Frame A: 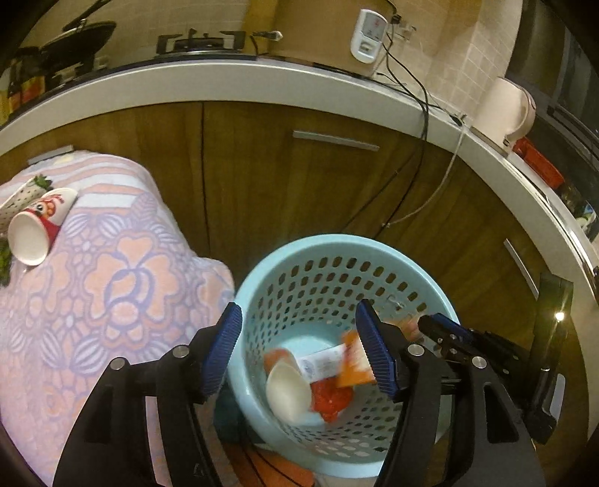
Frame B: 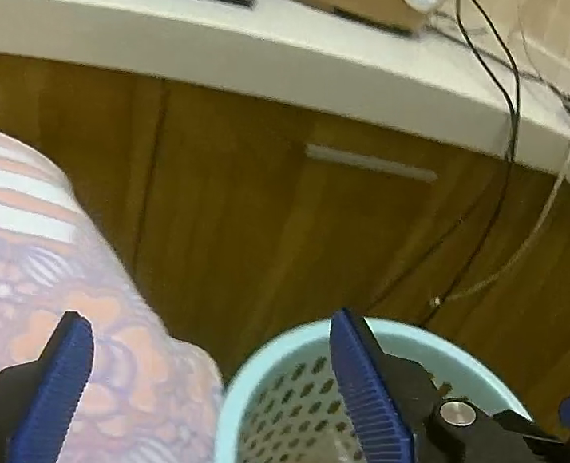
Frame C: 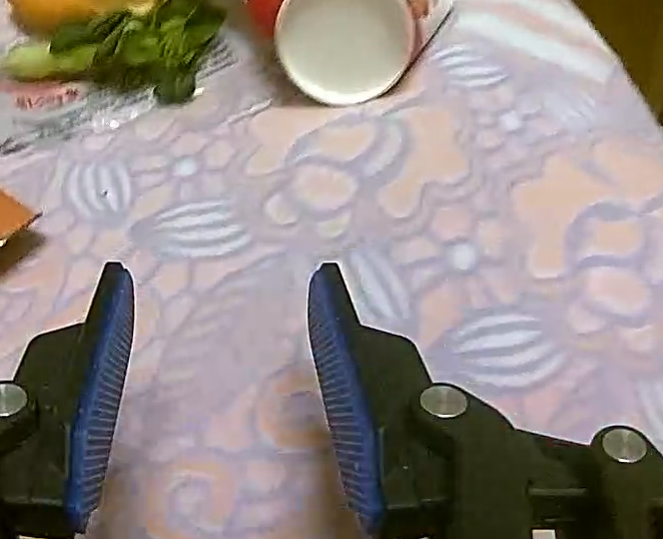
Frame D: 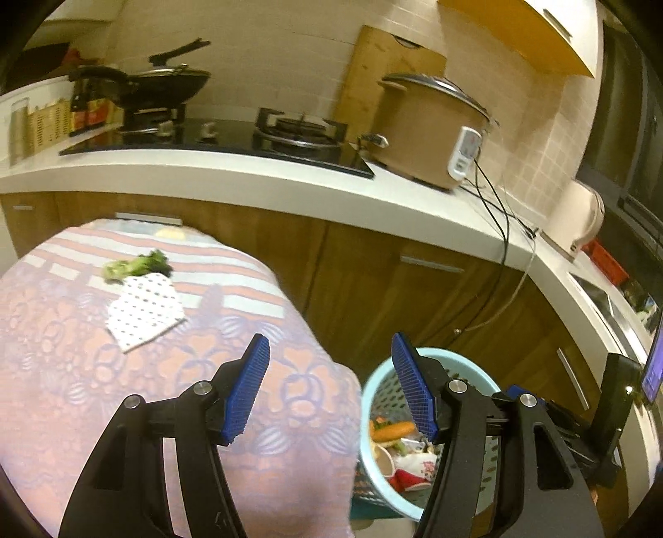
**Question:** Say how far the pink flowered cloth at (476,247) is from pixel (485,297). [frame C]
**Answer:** 18 millimetres

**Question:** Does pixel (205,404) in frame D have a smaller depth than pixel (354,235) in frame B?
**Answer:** Yes

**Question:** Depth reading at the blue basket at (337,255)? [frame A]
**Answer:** 292 millimetres

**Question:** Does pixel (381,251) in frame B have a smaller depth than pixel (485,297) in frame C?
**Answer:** No

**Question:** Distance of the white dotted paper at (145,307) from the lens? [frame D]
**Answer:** 214 millimetres

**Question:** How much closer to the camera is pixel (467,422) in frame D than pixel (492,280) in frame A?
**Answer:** 240 millimetres

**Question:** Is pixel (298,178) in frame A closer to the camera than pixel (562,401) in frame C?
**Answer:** No

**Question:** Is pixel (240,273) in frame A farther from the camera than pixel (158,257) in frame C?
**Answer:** Yes

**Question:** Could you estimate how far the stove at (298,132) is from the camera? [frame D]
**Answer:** 515 millimetres

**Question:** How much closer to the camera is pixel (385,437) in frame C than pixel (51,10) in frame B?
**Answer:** 225 millimetres

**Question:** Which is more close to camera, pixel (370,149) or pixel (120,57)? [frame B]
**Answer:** Pixel (120,57)

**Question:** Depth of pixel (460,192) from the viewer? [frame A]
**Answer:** 360 millimetres

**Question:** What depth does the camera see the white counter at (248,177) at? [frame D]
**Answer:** 309 millimetres

